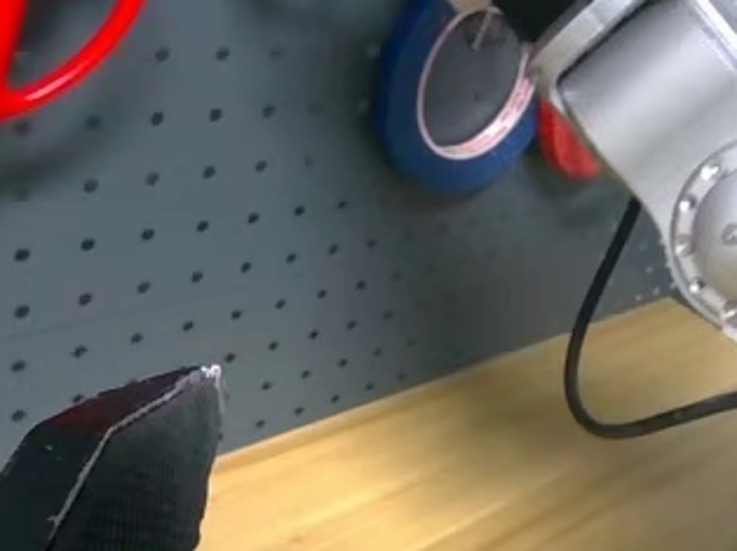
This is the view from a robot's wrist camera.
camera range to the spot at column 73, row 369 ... 37.9 cm
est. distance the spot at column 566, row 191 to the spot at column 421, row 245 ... 11.2 cm
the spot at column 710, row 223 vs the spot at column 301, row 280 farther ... the spot at column 301, row 280
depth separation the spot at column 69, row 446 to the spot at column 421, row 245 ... 40.0 cm
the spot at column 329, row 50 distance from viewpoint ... 37.5 cm
